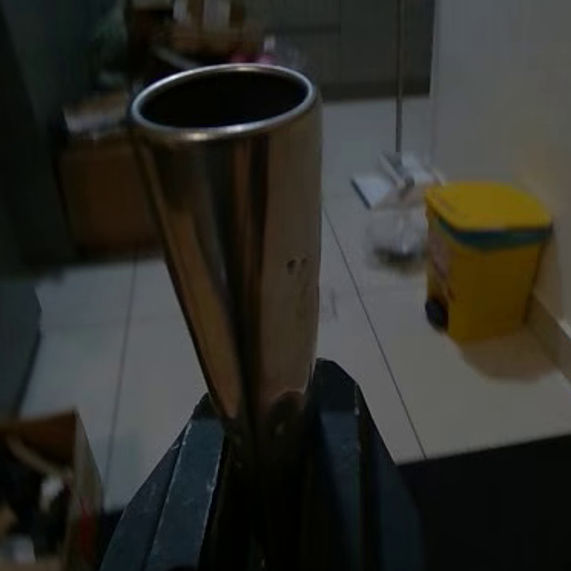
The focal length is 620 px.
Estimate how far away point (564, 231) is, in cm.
117.3
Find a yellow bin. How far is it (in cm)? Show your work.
Location: (465, 281)
Edge pixels: (428, 262), (537, 261)
Span in the image = sqrt((537 - 428)^2 + (262 - 261)^2) = 109 px
Actual span: about 22.3 cm
Distance from the camera = focal length * actual span / span in the image = 620 * 22.3 / 109 = 126.8 cm
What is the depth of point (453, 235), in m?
1.17
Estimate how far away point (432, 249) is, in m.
1.31
